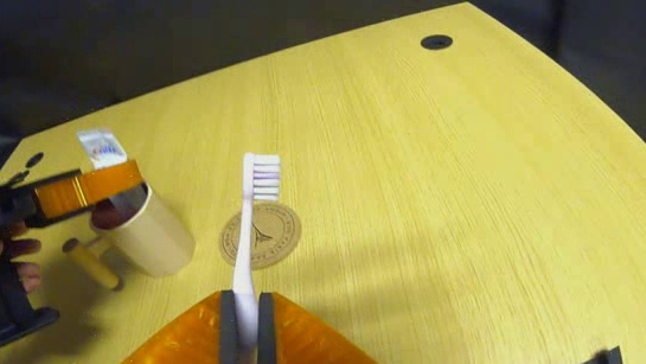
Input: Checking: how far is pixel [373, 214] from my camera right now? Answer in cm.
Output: 36.3 cm
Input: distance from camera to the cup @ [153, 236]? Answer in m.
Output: 0.332 m
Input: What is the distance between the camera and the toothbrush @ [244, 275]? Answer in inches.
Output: 5.7 in
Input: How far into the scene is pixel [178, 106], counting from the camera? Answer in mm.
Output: 617 mm
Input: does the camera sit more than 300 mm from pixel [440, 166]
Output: yep
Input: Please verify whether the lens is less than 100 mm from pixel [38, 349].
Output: nope
